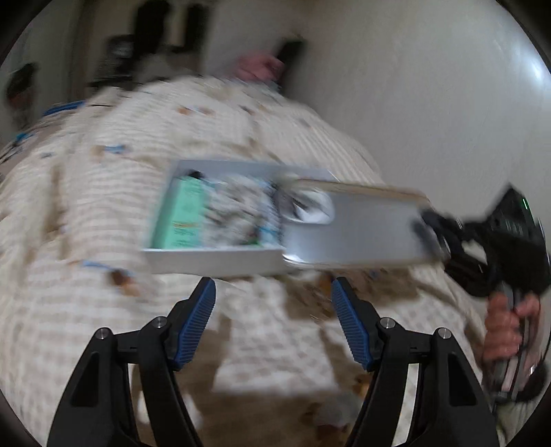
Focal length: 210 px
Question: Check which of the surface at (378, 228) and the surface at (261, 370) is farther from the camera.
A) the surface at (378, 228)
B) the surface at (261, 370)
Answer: A

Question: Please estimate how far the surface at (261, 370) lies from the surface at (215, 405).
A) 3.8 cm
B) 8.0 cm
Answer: A

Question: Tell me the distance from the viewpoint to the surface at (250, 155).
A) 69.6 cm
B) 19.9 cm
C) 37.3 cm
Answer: C

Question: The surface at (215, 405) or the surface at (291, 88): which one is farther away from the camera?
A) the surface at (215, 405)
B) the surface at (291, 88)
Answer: B

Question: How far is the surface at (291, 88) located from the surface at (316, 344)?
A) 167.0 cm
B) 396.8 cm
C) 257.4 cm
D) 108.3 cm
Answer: A

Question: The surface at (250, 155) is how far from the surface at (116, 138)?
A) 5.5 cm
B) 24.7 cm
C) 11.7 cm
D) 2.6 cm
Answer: B

